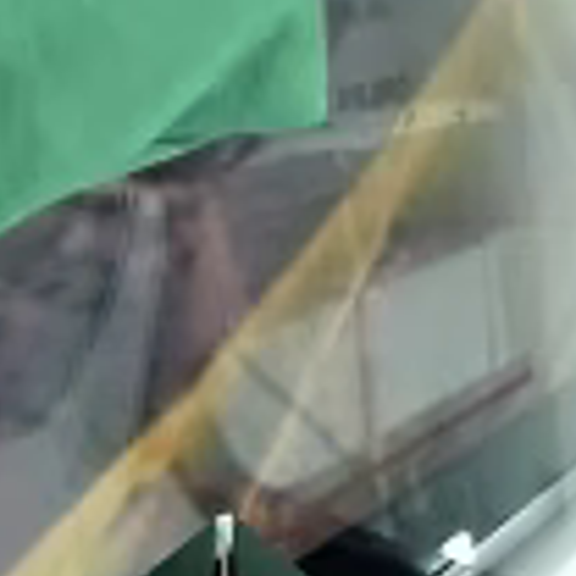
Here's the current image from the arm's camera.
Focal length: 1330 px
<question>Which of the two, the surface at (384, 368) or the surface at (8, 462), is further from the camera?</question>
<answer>the surface at (384, 368)</answer>
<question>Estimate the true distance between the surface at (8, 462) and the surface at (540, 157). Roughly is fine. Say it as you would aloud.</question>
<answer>thirty centimetres</answer>
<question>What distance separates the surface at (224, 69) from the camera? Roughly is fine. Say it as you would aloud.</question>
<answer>thirty-four centimetres</answer>
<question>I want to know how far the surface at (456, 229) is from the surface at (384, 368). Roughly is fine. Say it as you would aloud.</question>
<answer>seven centimetres</answer>
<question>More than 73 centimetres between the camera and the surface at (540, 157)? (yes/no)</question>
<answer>no</answer>
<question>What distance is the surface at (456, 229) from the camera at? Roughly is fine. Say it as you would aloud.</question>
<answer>fifty centimetres</answer>
